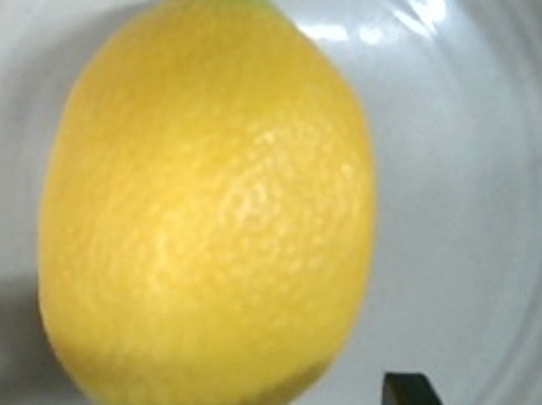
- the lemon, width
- ~7.2 cm
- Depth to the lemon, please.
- ~14.1 cm
